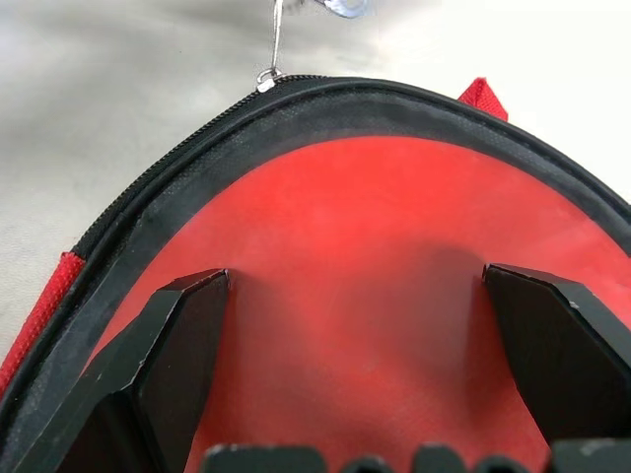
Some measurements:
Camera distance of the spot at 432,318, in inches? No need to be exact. It's about 4 in away.
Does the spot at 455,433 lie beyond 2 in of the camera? Yes
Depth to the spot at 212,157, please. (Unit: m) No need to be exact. Roughly 0.11 m.
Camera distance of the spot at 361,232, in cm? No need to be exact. Depth: 11 cm.
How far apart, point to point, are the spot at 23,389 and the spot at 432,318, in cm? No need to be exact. Around 9 cm.
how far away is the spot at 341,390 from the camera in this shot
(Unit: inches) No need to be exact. The spot at 341,390 sits about 4 in away.
